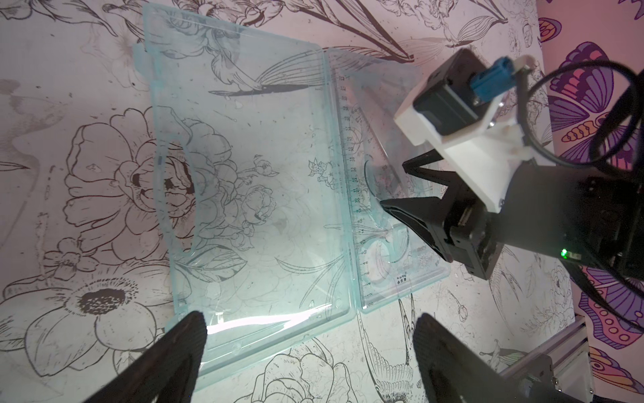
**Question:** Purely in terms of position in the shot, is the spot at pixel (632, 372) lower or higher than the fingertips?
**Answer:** lower

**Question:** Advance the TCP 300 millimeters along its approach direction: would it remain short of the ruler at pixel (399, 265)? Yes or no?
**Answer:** no

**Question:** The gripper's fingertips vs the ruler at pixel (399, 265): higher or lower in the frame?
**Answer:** lower

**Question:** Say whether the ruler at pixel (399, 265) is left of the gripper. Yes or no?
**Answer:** no

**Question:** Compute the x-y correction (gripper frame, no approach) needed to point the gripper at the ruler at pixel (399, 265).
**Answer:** right: 101 millimeters, then down: 95 millimeters

